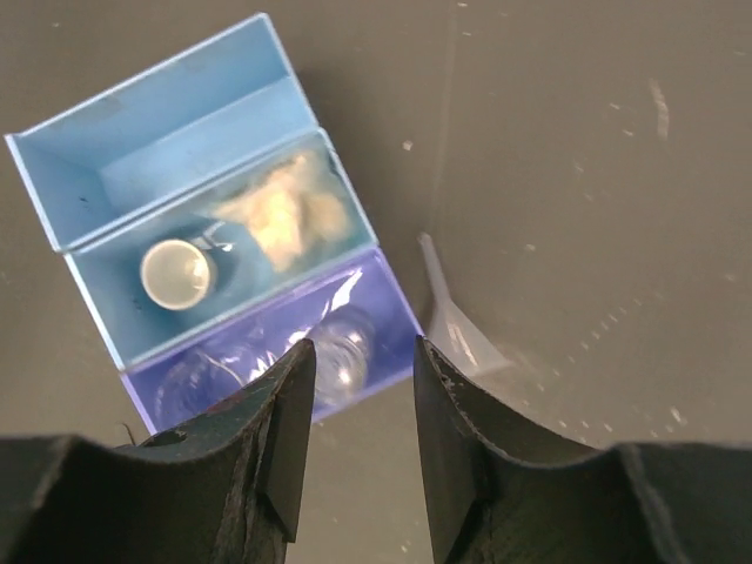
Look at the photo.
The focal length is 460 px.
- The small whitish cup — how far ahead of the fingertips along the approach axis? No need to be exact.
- Looks like 5 inches.
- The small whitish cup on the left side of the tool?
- yes
